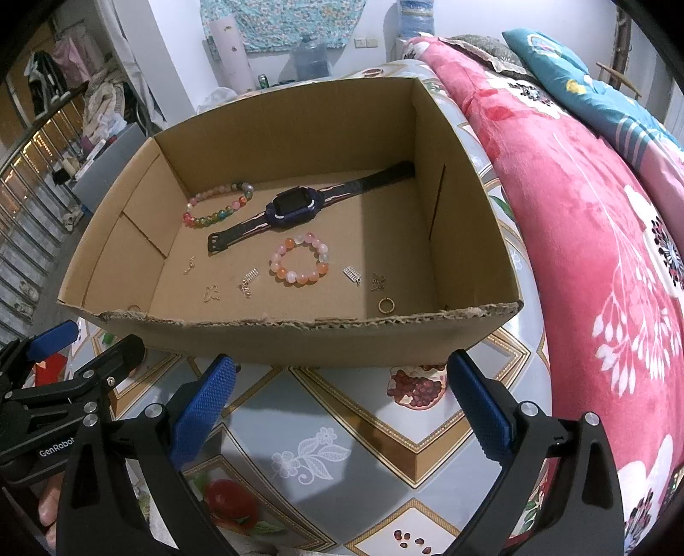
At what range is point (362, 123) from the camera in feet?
0.73

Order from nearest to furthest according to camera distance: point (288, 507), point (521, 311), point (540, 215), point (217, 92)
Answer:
point (288, 507)
point (521, 311)
point (540, 215)
point (217, 92)

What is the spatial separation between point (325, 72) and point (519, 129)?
1.92 m

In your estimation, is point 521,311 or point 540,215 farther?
point 540,215

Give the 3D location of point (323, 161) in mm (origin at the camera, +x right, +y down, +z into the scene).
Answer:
(-17, -131, 264)

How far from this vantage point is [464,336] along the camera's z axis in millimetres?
103

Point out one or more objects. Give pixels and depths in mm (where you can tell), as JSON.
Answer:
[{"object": "silver tag", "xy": [352, 274], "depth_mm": 218}, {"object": "pink floral blanket", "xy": [599, 257]}, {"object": "table", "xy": [342, 449], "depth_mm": 158}]

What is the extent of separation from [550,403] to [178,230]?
426 mm

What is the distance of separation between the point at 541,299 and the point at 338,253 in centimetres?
19.6

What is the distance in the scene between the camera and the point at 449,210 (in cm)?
15.5

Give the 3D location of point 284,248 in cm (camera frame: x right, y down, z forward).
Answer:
(-5.0, -3.1, 23.3)

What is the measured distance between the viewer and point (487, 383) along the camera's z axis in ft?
0.25

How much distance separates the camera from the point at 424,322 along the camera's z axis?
84 millimetres

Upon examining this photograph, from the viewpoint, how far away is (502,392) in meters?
0.07

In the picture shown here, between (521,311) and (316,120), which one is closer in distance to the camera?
(521,311)

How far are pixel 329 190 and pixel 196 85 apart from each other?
1.91 meters

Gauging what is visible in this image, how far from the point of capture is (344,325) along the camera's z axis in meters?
0.09

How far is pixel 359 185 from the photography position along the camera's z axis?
0.26 meters
